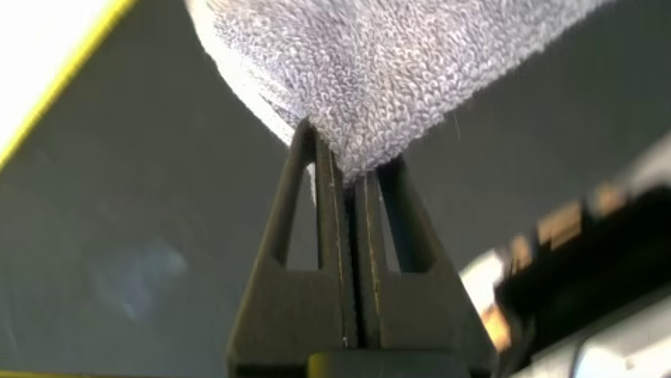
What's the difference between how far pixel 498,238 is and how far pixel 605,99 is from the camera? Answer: Approx. 3.7 centimeters
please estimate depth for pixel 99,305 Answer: Approx. 27.6 centimeters
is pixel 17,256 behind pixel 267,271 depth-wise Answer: Yep
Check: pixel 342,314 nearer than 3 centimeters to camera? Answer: Nope
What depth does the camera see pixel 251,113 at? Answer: Approx. 21.4 centimeters
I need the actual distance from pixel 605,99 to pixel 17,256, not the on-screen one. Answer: Approx. 32.5 centimeters
